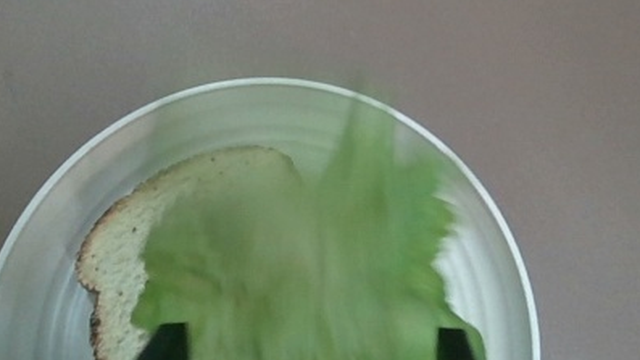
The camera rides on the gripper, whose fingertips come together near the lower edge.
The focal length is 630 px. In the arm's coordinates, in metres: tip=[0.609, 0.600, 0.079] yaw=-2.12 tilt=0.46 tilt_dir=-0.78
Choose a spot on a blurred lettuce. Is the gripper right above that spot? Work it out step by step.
Blurred lettuce: pixel (305, 289)
Where the gripper would land: (312, 356)
Error right in the picture ≈ -0.002 m
Error up in the picture ≈ 0.019 m
Picture right, in the arm's axes = (cos(yaw), sin(yaw)) = (cos(-2.12), sin(-2.12)) = (-0.522, -0.853)
Picture up, in the arm's axes = (-sin(yaw), cos(yaw)) = (0.853, -0.522)
Move = error right · picture right + error up · picture up = -0.002 · (-0.522, -0.853) + 0.019 · (0.853, -0.522) = (0.017, -0.008) m
New position = tip + move = (0.609, 0.600) + (0.017, -0.008) = (0.626, 0.592) m
Length of the move = √(0.017² + (-0.008)²) = 0.019 m
Lined up (within 0.02 m)? 0.019 < 0.02, so yes
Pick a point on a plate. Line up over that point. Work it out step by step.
Plate: pixel (13, 289)
Where the gripper would land: (312, 356)
Error right in the picture ≈ -0.103 m
Error up in the picture ≈ 0.023 m
Picture right, in the arm's axes = (cos(yaw), sin(yaw)) = (cos(-2.12), sin(-2.12)) = (-0.522, -0.853)
Picture up, in the arm's axes = (-sin(yaw), cos(yaw)) = (0.853, -0.522)
Move = error right · picture right + error up · picture up = -0.103 · (-0.522, -0.853) + 0.023 · (0.853, -0.522) = (0.073, 0.076) m
New position = tip + move = (0.609, 0.600) + (0.073, 0.076) = (0.682, 0.676) m
Length of the move = √(0.073² + 0.076²) = 0.105 m
Already lined up (within 0.02 m)? 0.105 ≥ 0.02, so no
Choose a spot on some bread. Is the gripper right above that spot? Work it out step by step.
Bread: pixel (115, 254)
Where the gripper would land: (312, 356)
Error right in the picture ≈ -0.070 m
Error up in the picture ≈ 0.037 m
Picture right, in the arm's axes = (cos(yaw), sin(yaw)) = (cos(-2.12), sin(-2.12)) = (-0.522, -0.853)
Picture up, in the arm's axes = (-sin(yaw), cos(yaw)) = (0.853, -0.522)
Move = error right · picture right + error up · picture up = -0.070 · (-0.522, -0.853) + 0.037 · (0.853, -0.522) = (0.068, 0.040) m
New position = tip + move = (0.609, 0.600) + (0.068, 0.040) = (0.677, 0.640) m
Length of the move = √(0.068² + 0.040²) = 0.079 m
Lined up (within 0.02 m)? 0.079 ≥ 0.02, so no
